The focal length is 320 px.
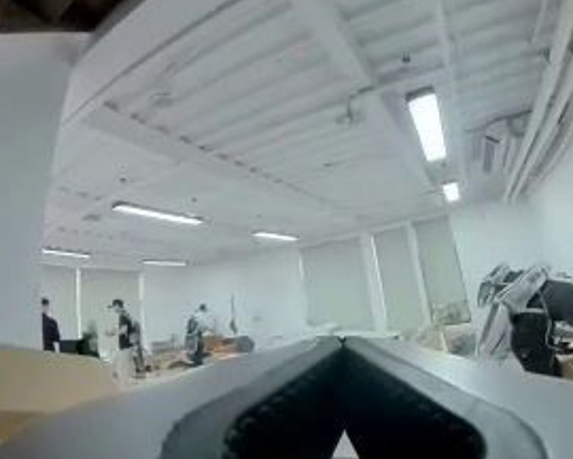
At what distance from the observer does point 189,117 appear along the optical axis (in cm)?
237.7

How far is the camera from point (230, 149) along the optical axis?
2963 mm

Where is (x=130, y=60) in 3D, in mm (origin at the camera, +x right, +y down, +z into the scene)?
(-783, -784, 1379)

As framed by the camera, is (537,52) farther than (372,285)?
No

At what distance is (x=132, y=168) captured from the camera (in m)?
3.061

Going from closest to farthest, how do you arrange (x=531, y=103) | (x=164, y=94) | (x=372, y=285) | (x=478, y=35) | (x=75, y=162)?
1. (x=478, y=35)
2. (x=164, y=94)
3. (x=531, y=103)
4. (x=75, y=162)
5. (x=372, y=285)

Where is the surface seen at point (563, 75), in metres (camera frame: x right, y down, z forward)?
(1.756, -0.951, 1.427)

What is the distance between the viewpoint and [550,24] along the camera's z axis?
127.8cm

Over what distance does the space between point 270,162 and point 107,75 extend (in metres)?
2.014

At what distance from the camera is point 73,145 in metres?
2.484

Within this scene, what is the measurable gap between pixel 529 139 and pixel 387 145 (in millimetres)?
1390

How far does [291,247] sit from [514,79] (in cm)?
390.7

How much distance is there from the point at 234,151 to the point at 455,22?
2201 mm

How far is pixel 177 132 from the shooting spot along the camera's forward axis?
8.473ft

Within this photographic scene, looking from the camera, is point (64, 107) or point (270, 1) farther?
point (64, 107)

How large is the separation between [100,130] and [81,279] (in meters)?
3.902

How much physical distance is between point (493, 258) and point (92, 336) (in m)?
6.292

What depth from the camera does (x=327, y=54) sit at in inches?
69.35

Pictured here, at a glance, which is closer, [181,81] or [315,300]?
[181,81]

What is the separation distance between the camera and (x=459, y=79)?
202.0 centimetres

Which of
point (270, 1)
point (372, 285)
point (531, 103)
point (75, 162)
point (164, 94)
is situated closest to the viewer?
point (270, 1)

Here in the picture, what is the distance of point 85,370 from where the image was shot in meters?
1.190

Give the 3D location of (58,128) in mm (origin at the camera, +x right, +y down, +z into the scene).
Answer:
(-1047, -416, 1290)
